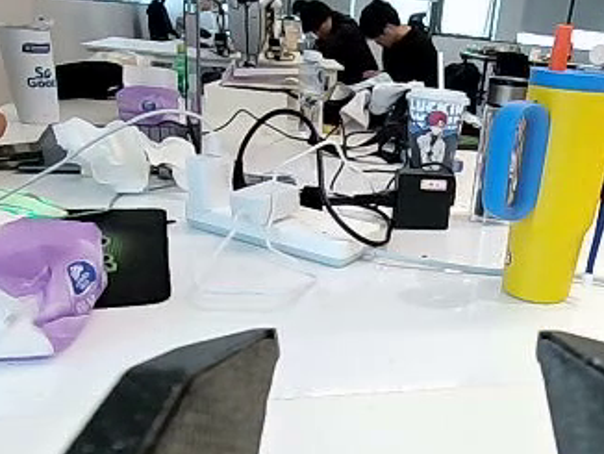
Operator: What depth does the camera see the spot at pixel 358,269 at?
Robot: 0.584 meters
Operator: What depth does the camera see the spot at pixel 354,210 at?
Robot: 0.752 meters
Operator: What depth does the camera see the spot at pixel 497,139 at?
Robot: 0.456 meters
Operator: What depth does the camera see the spot at pixel 39,169 at?
Robot: 0.895 meters
Operator: What depth does the camera see the spot at pixel 225,206 at?
Robot: 0.670 meters
Operator: What depth does the camera see the spot at pixel 130,88 at?
Robot: 1.258 meters
Operator: Work out how far the spot at pixel 358,269 is from the spot at pixel 130,88.
Robot: 0.842 meters
